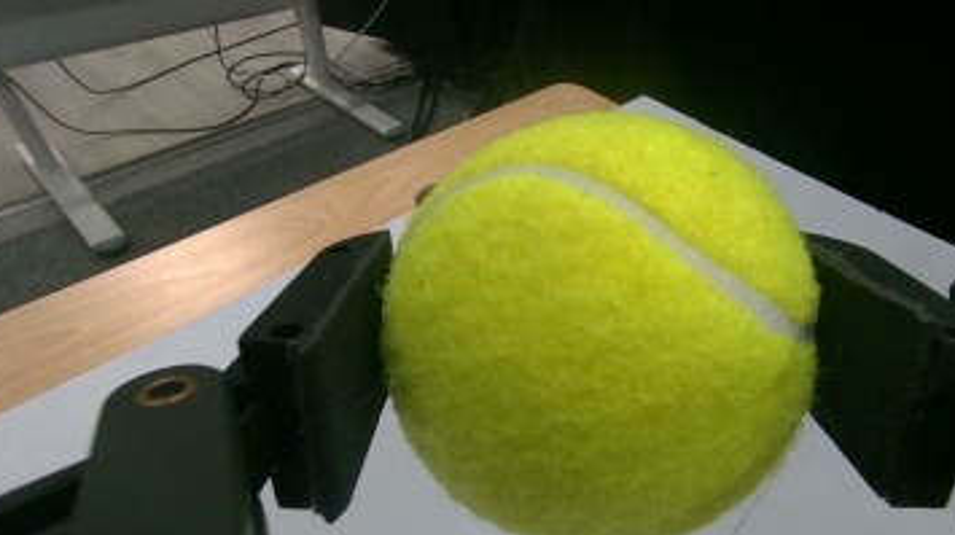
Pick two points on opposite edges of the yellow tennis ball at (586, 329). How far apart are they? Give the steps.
Real size: about 6.6 cm
Opposite edges: (385, 322), (813, 338)
Apparent size = sqrt((813 - 385)^2 + (338 - 322)^2) = 428 px
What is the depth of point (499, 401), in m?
0.08
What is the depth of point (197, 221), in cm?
143.1
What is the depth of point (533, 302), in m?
0.08
